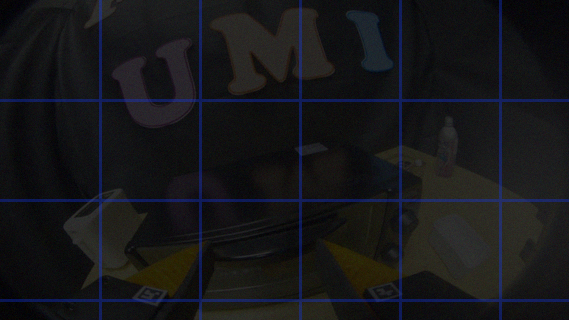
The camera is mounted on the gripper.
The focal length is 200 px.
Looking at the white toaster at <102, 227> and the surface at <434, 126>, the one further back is the surface at <434, 126>.
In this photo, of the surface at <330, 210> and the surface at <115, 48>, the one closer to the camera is the surface at <330, 210>.
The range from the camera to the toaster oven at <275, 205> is 19.2cm.
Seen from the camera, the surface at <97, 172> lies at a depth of 52.4cm.
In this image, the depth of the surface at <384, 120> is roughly 72.9cm.
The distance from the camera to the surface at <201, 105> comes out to 55.9cm.
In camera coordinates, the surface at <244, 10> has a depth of 47.6cm.
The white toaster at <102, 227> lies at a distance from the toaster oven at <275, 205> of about 41.4cm.
